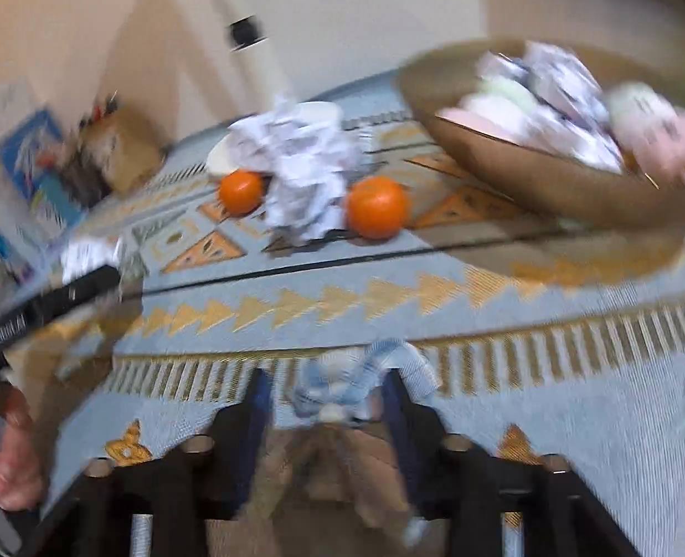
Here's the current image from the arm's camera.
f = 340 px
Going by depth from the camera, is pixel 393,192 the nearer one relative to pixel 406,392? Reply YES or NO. NO.
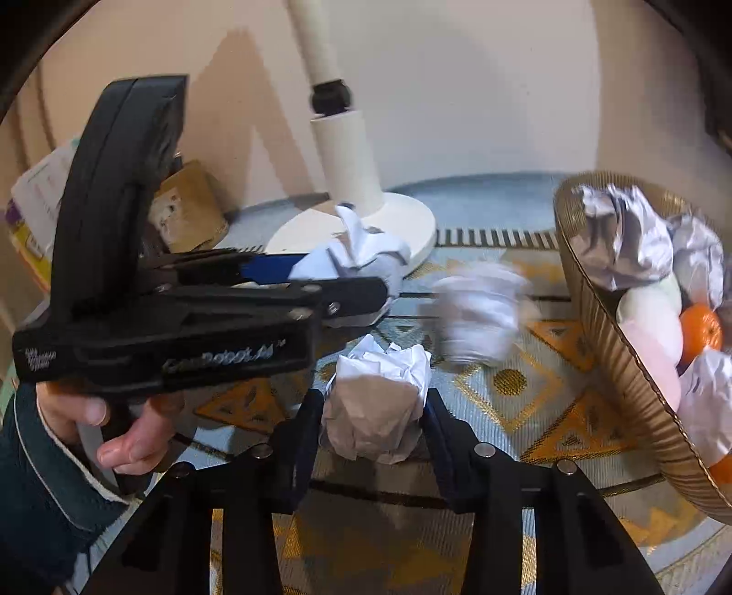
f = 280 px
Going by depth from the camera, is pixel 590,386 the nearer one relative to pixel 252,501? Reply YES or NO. NO.
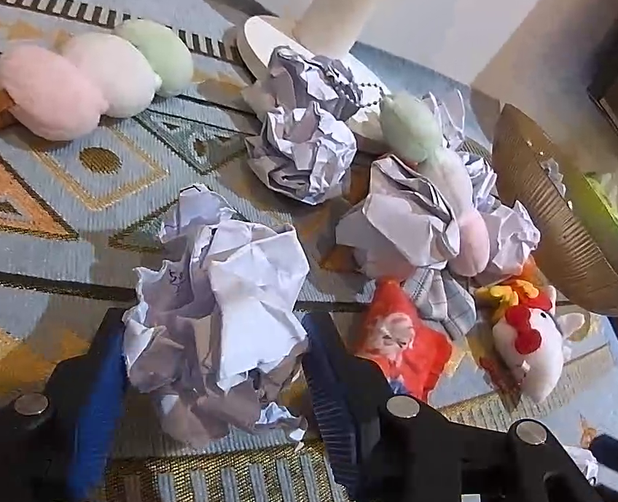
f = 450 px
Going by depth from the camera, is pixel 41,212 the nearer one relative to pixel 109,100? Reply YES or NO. YES.
